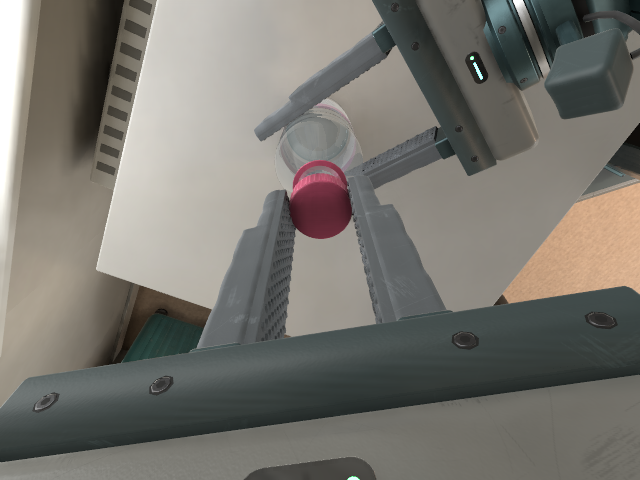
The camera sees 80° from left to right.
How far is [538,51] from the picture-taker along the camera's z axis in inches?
8.05

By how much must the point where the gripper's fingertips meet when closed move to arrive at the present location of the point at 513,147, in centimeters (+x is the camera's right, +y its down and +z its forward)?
(12.3, -4.0, 3.8)

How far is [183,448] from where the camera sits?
61 mm

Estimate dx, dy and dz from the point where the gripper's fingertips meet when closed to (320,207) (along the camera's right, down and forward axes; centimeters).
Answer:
(0.0, 0.3, -1.1)

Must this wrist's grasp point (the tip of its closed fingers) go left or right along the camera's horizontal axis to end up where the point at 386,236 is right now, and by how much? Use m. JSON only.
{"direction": "right", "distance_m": 0.023}

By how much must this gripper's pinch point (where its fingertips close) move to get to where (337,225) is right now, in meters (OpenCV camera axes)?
(0.009, 0.012, -0.006)

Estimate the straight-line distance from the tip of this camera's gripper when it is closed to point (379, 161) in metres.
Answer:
0.111

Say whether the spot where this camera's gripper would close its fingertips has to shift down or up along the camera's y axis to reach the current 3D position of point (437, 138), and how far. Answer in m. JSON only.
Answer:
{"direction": "up", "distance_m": 0.053}

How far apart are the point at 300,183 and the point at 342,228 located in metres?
0.032

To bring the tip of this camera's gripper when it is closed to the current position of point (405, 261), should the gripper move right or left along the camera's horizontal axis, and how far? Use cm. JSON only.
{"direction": "right", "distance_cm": 2.6}

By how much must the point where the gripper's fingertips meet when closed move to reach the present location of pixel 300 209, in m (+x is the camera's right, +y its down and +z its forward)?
(-0.010, 0.004, -0.011)

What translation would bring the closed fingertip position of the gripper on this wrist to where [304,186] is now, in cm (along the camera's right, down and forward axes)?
(-0.8, -0.7, -1.6)

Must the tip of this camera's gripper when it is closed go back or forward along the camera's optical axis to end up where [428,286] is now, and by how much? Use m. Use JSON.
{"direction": "back", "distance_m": 0.103}

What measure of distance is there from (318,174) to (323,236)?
0.033 m

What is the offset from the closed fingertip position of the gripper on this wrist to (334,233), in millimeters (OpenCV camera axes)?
(7, 16, -4)

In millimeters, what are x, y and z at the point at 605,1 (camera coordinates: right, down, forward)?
(144, -121, 194)

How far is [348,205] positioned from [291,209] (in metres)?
0.029

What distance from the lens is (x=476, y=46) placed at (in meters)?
0.217

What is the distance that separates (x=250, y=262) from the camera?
13.5 centimetres

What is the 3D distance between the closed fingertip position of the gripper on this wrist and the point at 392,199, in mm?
246
